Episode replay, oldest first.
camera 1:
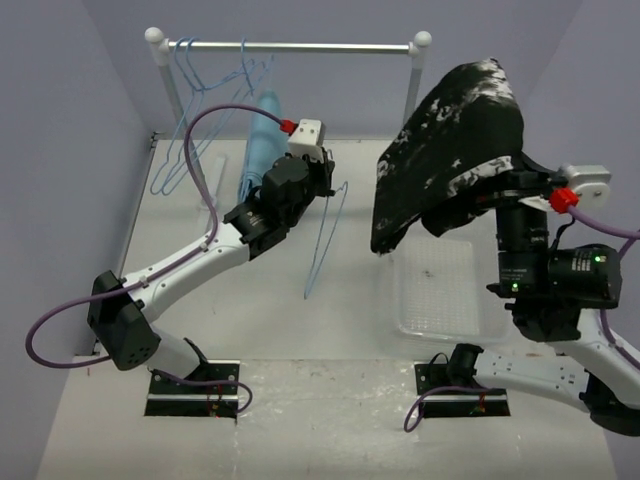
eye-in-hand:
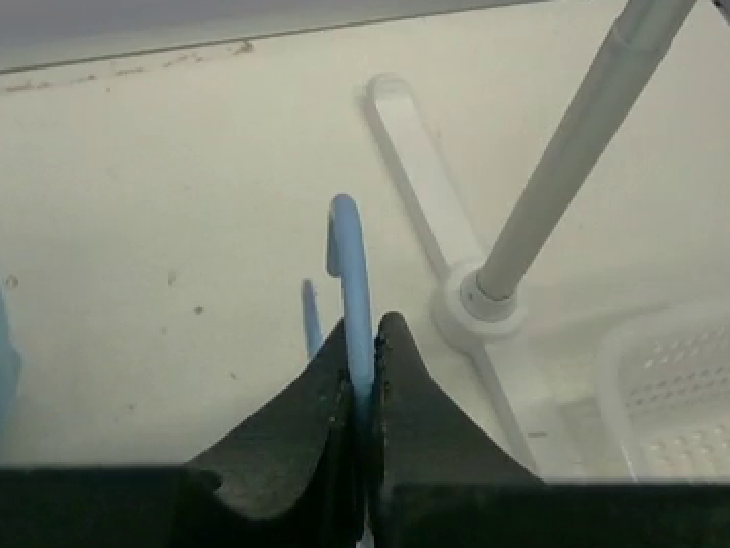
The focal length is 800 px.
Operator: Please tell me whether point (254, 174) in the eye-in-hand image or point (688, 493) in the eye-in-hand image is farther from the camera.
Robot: point (254, 174) in the eye-in-hand image
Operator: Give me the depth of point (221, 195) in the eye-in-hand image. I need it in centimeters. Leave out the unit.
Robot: 53.2
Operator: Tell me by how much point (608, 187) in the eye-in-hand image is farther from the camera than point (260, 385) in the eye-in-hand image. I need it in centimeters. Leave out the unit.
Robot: 11.8
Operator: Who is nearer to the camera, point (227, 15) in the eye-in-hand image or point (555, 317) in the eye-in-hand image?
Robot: point (555, 317) in the eye-in-hand image
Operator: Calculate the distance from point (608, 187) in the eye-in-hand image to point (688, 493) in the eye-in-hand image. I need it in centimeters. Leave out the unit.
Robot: 58.7
